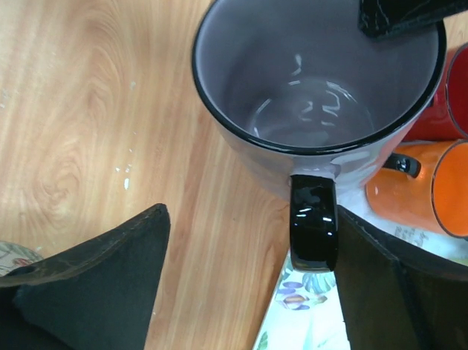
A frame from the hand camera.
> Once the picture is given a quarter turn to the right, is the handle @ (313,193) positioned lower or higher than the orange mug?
higher
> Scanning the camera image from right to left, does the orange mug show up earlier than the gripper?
yes
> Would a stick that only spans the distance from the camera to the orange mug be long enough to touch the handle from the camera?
yes
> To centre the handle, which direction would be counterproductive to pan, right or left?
left
